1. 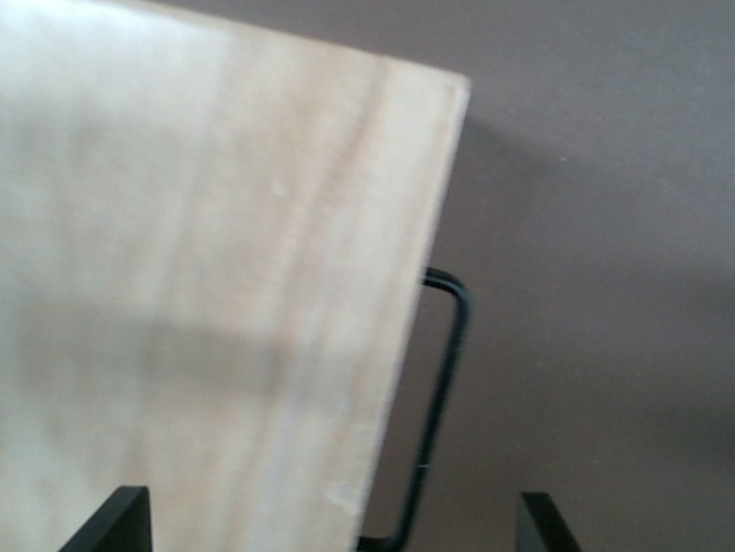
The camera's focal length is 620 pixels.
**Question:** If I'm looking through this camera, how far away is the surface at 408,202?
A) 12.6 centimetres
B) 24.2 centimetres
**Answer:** B

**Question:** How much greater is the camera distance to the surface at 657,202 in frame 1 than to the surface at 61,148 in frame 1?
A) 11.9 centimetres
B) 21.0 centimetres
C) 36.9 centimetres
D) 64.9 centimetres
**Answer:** B

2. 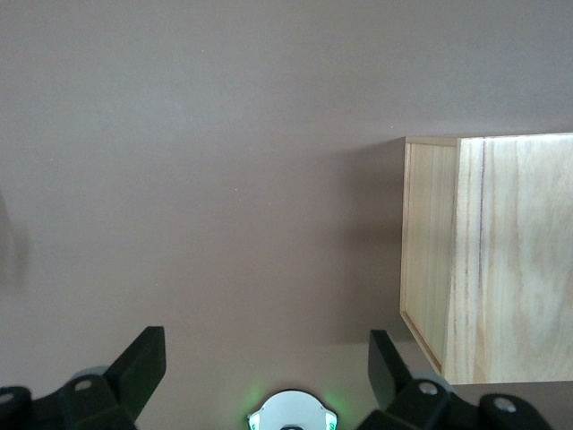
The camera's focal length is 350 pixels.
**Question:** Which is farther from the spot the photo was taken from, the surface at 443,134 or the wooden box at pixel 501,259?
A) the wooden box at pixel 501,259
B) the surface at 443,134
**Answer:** B

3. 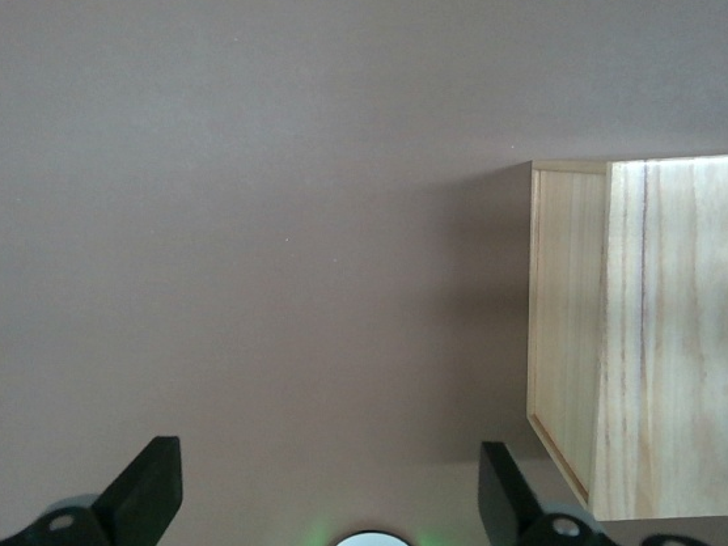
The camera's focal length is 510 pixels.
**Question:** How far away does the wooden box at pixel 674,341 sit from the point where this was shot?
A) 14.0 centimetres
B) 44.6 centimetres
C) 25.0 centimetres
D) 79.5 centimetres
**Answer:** B

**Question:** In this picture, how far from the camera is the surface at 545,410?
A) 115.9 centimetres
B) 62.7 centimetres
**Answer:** B

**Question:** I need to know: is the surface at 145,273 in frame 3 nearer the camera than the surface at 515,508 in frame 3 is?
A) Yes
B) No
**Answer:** B

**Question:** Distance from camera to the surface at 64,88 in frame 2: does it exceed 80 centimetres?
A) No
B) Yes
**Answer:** A

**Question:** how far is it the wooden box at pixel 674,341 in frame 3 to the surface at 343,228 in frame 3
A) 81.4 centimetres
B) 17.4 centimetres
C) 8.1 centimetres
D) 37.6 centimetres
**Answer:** D

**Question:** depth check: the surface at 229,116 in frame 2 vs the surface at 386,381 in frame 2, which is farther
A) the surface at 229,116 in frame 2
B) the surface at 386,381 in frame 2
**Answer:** A

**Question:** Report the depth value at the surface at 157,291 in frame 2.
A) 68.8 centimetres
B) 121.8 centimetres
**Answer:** A

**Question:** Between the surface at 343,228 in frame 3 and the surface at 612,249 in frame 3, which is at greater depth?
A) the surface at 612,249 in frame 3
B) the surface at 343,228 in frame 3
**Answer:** B

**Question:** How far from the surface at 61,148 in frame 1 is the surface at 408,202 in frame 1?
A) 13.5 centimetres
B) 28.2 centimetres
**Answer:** A

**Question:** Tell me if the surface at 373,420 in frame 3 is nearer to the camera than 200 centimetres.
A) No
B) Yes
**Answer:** B

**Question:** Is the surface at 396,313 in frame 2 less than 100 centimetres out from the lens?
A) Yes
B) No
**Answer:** A

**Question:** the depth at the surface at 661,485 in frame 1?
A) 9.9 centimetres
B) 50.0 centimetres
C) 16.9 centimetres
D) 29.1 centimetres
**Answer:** B

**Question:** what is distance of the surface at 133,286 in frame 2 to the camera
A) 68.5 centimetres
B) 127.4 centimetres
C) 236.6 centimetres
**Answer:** A

